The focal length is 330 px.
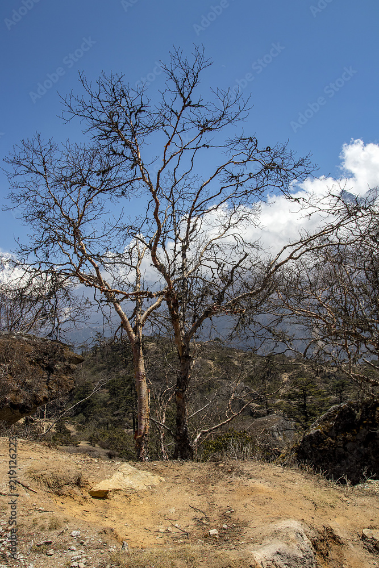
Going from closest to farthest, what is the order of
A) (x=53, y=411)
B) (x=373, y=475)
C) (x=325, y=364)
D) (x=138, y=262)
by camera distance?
(x=373, y=475) < (x=325, y=364) < (x=138, y=262) < (x=53, y=411)

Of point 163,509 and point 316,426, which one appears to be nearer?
point 163,509

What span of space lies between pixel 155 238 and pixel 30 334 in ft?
9.93

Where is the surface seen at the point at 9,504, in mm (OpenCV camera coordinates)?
(-1790, 2195, 3332)

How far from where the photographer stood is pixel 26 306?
6078 millimetres

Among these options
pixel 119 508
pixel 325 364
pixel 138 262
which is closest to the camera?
pixel 119 508

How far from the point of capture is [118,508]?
3949 mm

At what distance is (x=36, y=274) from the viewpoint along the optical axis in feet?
19.6

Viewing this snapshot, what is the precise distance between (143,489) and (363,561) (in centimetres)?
258

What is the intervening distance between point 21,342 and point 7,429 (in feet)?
8.42

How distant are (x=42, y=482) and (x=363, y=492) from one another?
4264 mm

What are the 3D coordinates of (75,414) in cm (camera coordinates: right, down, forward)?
(-900, 1028, 2634)

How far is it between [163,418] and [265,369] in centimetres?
347

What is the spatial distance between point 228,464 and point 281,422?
10726 millimetres

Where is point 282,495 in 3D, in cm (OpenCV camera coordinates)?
(114, 259, 409)

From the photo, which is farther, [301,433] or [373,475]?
[301,433]

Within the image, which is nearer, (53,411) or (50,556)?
(50,556)

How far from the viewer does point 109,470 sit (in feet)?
15.7

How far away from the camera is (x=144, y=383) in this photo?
21.5 ft

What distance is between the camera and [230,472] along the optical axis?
4828mm

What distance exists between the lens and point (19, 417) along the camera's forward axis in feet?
19.3

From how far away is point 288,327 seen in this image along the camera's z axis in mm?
7547

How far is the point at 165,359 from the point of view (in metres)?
8.57
